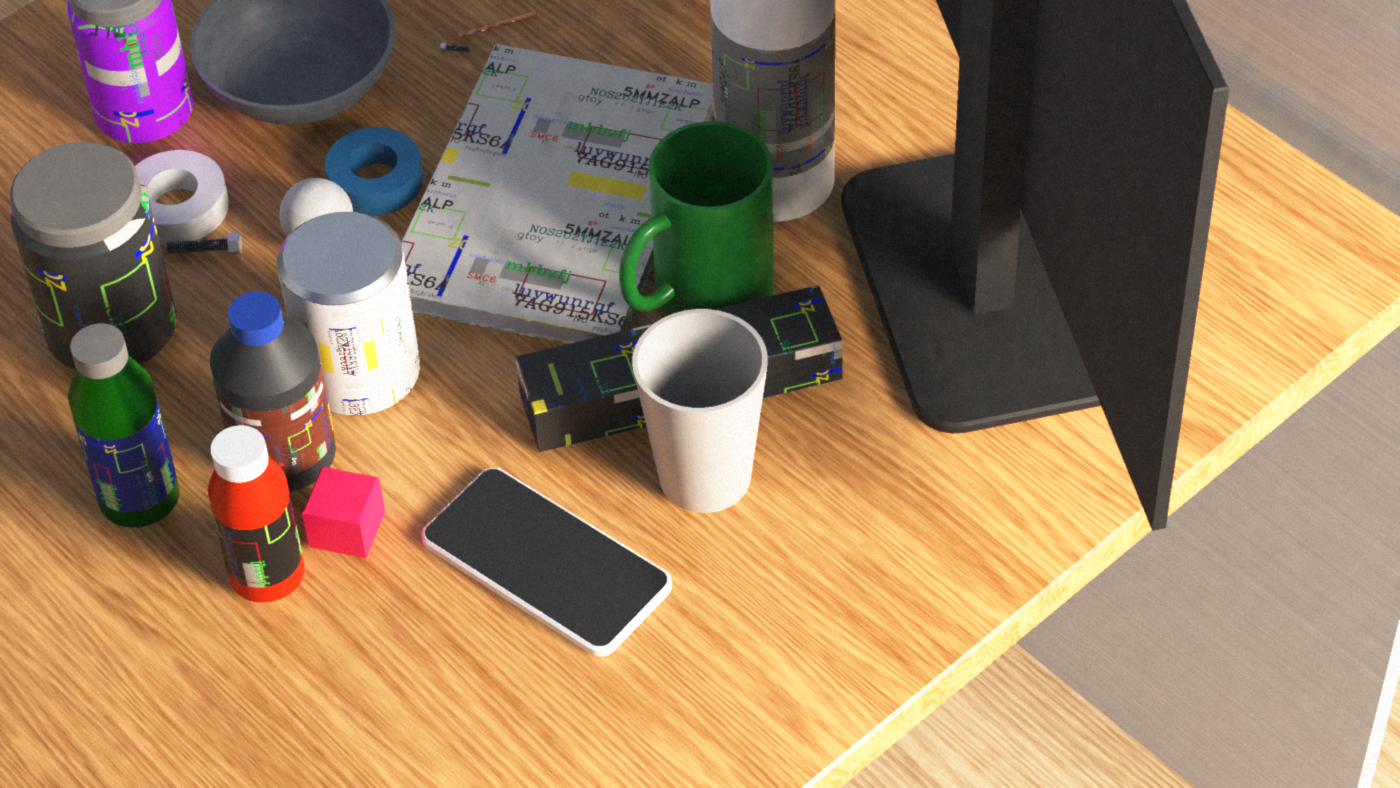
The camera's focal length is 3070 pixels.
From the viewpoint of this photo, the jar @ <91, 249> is 1.81 metres away.
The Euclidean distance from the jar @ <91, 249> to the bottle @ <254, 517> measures 0.21 metres.
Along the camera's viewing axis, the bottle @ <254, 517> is 1.72 metres out.
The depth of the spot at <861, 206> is 1.95 metres.
